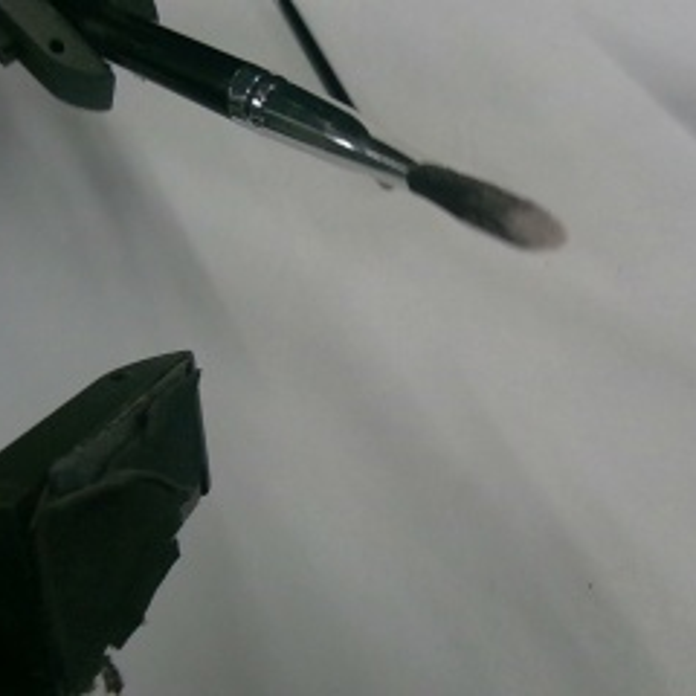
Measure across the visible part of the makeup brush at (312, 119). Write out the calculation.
Physical size ≈ 1.0 cm
Edge pixels: (300, 146), (321, 99)
Apparent size = √((321 - 300)² + (146 - 99)²) = 51 px
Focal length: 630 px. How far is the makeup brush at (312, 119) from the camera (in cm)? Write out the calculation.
Distance = focal length × physical size / apparent size = 630 × 1.0 / 51 = 12.4 cm
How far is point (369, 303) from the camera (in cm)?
21.3
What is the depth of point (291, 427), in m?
0.197
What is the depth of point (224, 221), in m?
0.230
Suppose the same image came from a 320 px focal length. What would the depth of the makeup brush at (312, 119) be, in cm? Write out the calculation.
Distance = focal length × physical size / apparent size = 320 × 1.0 / 51 = 6.3 cm
